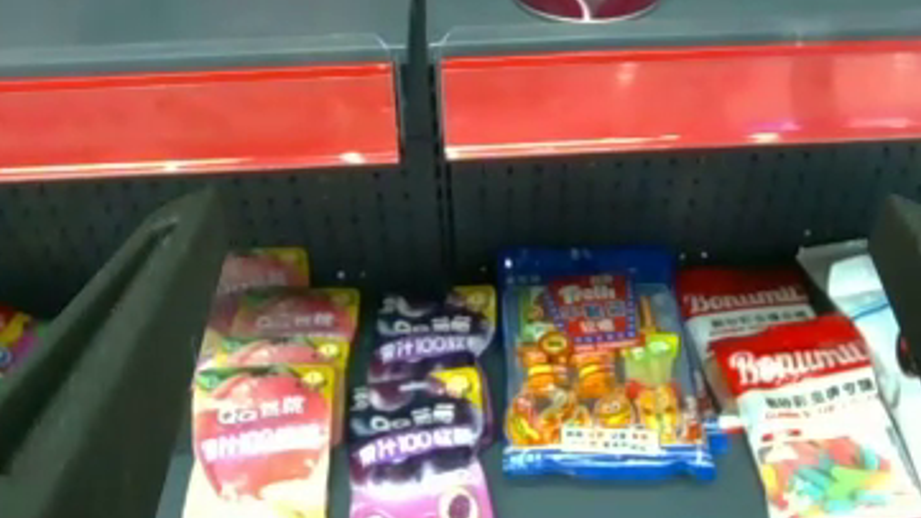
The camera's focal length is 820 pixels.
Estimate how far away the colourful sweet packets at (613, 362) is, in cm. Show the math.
Physical span ≈ 15.4 cm
Edges: (506, 362), (690, 362)
Span in the image = 690 - 506 = 184 px
Distance = focal length × physical span / span in the image = 820 × 15.4 / 184 = 68.6 cm
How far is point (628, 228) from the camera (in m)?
0.785
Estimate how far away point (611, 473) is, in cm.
63.1
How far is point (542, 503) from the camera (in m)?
0.626
